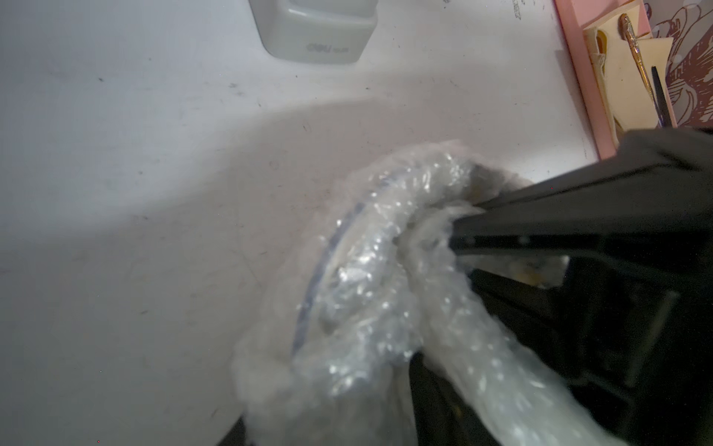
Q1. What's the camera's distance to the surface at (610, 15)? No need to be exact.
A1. 315 mm

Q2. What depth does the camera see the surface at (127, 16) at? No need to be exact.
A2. 89 mm

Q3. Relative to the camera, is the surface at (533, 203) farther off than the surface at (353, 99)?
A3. No

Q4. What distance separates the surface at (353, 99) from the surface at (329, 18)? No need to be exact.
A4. 35 mm

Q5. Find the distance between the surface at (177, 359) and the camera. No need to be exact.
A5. 86 mm

